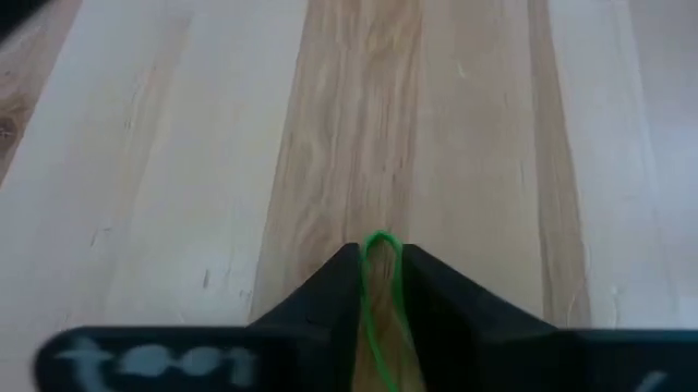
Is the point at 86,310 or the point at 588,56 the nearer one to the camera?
the point at 86,310

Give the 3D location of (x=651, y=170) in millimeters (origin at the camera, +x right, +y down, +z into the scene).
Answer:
(110, -11, 128)

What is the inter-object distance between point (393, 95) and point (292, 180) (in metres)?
0.049

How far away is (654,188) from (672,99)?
4.0 cm

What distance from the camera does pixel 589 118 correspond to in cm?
13.3

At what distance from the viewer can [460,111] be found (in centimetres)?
13.1

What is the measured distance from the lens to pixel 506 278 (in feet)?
0.376

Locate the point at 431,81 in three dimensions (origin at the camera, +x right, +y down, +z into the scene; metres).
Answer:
(0.030, -0.045, 0.134)

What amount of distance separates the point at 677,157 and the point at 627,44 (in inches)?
1.99

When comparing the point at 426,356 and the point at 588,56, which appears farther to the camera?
the point at 588,56

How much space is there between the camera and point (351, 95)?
0.129 m

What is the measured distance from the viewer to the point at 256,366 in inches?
1.43

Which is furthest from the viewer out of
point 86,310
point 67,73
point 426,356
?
point 67,73

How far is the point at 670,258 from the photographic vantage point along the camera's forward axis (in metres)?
0.119

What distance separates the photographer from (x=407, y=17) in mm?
141

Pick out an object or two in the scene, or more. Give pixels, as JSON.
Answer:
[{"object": "single green rubber band", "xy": [380, 259]}]

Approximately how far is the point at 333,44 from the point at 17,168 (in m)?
0.116

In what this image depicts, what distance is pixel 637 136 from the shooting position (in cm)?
13.2
